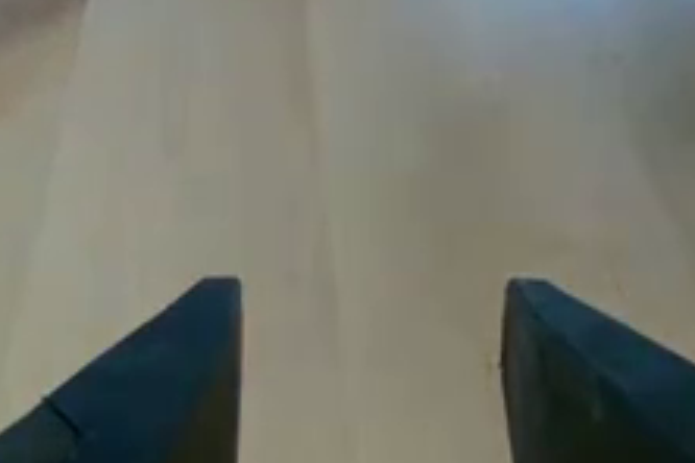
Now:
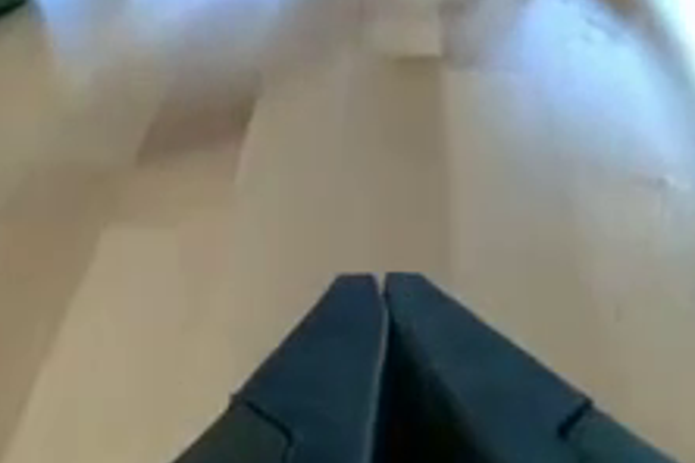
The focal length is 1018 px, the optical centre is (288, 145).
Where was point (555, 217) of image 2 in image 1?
[425, 17]
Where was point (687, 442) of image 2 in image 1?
[576, 231]
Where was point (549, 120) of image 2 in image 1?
out of view
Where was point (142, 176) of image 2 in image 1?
out of view
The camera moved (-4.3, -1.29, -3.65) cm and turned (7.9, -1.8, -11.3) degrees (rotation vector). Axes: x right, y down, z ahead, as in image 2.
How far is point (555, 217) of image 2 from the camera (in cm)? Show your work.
In image 1: (425, 17)
Lens distortion: small
Without the rotation = (425, 17) rotated by (-7.9, 1.8, 11.3) degrees = (465, 189)
Disparity in x = 465 - 555 = -90 px
Pixels from centre = 465 - 288 = 177 px
Depth = (focal length * move right - pixels from centre * move ahead) / disparity = (1018 * (-4.3) - 177 * (-3.65)) / (-90) = (-4377.4 - (-646.05)) / (-90) = -3731.35 / (-90) = 41.5 cm
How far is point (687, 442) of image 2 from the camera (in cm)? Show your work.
In image 1: (576, 231)
Lens distortion: small
Without the rotation = (576, 231) rotated by (-7.9, 1.8, 11.3) degrees = (581, 436)
Disparity in x = 581 - 687 = -106 px
Pixels from centre = 581 - 288 = 293 px
Depth = (focal length * move right - pixels from centre * move ahead) / disparity = (1018 * (-4.3) - 293 * (-3.65)) / (-106) = (-4377.4 - (-1069.45)) / (-106) = -3307.95 / (-106) = 31.2 cm
